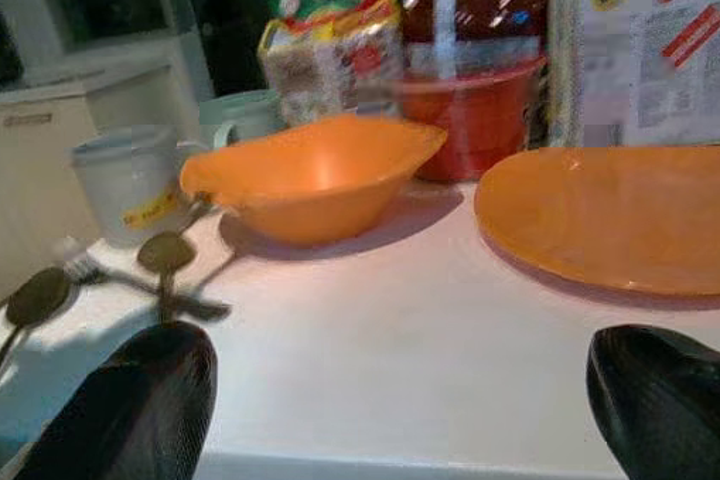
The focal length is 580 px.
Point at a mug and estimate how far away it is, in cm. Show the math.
Position in the image: (246, 115)
Opposite edges: (202, 127), (279, 106)
Span in the image = sqrt((279 - 202)^2 + (127 - 106)^2) = 80 px
Physical span ≈ 7.0 cm
Depth = focal length * physical span / span in the image = 580 * 7.0 / 80 = 50.8 cm
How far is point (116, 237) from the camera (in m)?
0.45
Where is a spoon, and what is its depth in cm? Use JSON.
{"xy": [41, 295], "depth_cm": 38.3}
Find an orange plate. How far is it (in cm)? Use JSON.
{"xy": [558, 213], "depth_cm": 38.3}
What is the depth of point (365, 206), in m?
0.36
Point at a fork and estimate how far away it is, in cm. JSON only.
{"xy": [85, 271], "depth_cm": 41.9}
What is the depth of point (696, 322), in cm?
26.0
